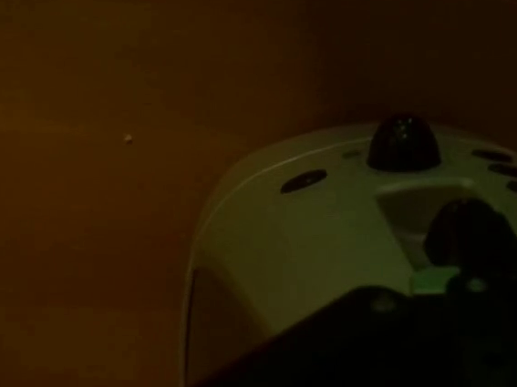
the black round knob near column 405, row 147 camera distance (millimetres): 234
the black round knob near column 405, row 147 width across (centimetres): 2.4
